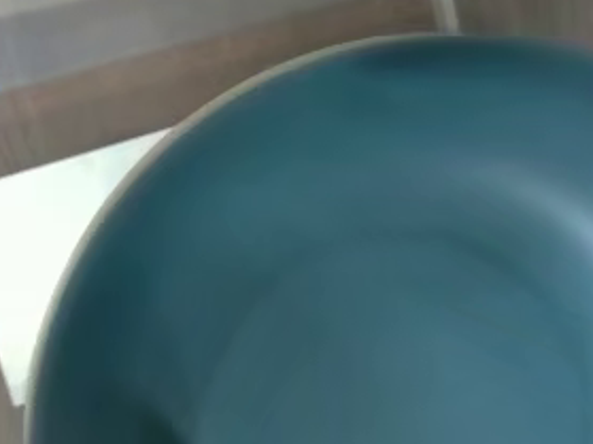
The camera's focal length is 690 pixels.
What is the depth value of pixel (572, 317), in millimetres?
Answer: 219 millimetres.
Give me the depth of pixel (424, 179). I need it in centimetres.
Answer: 20.4 centimetres.
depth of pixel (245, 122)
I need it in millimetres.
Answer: 178 millimetres.
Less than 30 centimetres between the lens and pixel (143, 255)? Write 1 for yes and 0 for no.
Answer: 1
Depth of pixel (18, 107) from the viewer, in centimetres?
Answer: 20.6 centimetres.
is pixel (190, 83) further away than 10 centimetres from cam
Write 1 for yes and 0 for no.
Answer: 1
